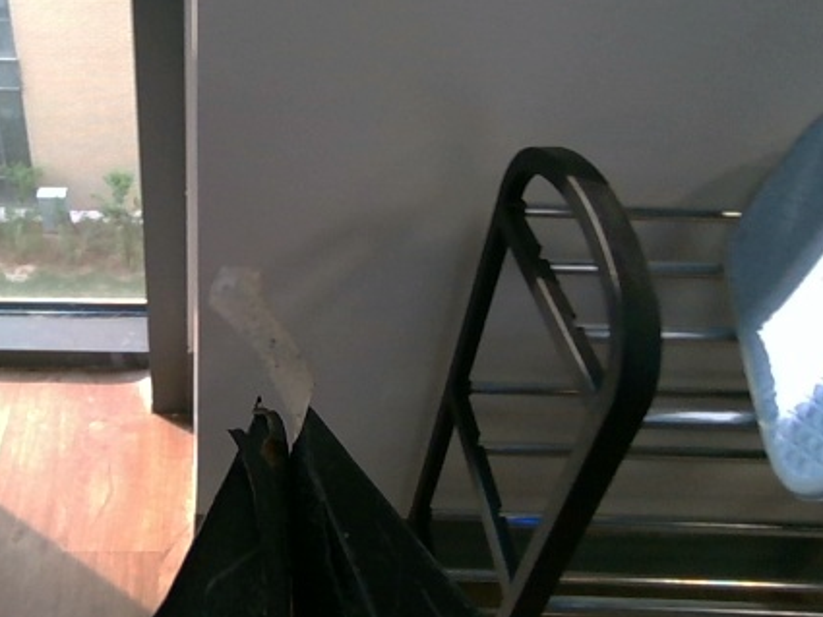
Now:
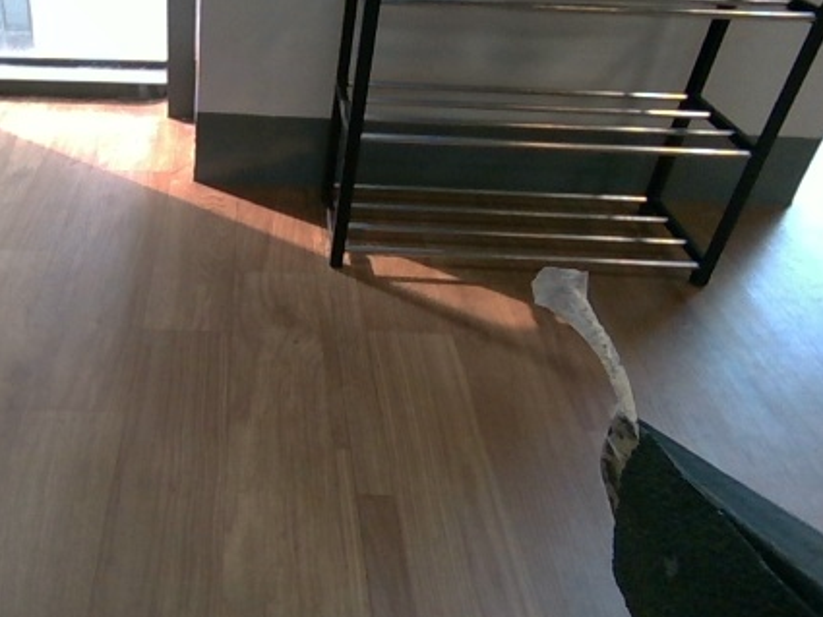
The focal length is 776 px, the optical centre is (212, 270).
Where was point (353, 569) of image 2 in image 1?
hidden
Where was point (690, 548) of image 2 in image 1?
on the gripper
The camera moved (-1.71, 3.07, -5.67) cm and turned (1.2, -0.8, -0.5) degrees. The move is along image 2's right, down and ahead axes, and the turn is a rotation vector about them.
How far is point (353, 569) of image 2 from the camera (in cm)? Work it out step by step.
Same point in image 1: hidden, so can't triangulate
Depth ≈ 65.9 cm
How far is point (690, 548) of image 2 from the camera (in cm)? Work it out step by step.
Same point in image 1: it moves with the camera, so can't triangulate
Depth ≈ 8.1 cm
